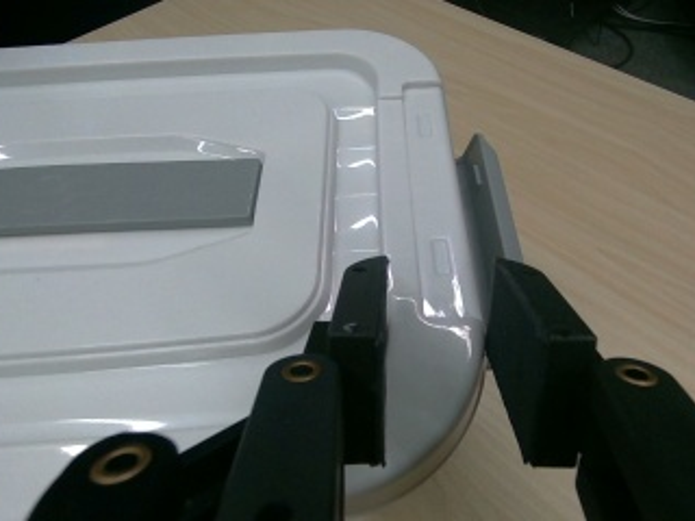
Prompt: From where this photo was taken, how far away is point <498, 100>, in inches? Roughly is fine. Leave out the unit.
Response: 14

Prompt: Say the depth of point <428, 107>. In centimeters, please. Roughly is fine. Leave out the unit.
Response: 19

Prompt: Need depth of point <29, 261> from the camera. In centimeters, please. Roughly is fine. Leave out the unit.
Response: 19

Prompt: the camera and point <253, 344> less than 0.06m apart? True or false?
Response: false

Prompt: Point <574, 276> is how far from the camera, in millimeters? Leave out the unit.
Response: 260

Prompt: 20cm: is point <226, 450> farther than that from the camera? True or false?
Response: false

